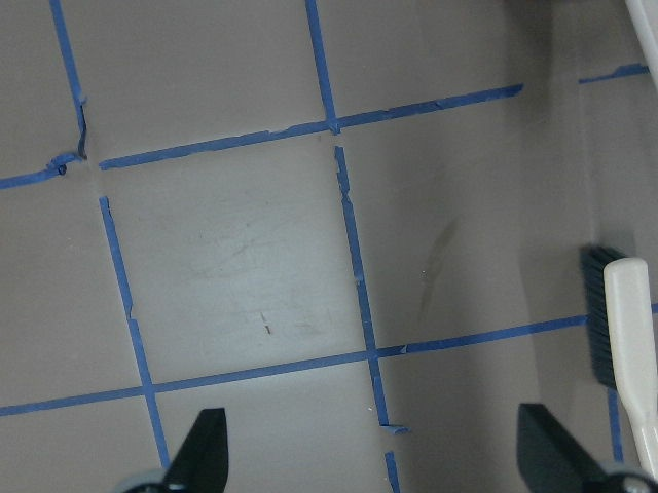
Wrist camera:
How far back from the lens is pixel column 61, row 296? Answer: 49.2 cm
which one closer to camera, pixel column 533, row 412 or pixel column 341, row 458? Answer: pixel column 533, row 412
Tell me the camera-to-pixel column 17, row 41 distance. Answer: 45.5 cm
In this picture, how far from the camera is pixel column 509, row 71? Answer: 45.2 cm
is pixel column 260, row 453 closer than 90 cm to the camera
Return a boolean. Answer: true
